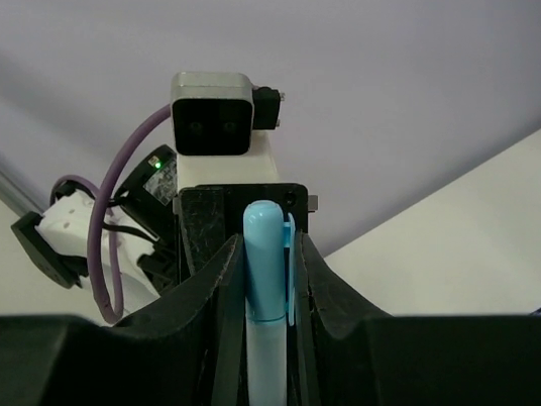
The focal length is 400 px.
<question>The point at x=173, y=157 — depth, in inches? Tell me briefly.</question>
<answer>The camera is separated from the point at x=173, y=157 by 11in.</answer>
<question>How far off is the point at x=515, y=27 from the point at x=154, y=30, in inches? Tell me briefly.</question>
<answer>Taking depth into account, the point at x=154, y=30 and the point at x=515, y=27 are 23in apart.</answer>
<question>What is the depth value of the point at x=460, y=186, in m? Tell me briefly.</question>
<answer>The distance between the lens and the point at x=460, y=186 is 0.66m.</answer>
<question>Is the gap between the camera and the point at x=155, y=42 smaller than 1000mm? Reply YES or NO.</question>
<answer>YES.</answer>
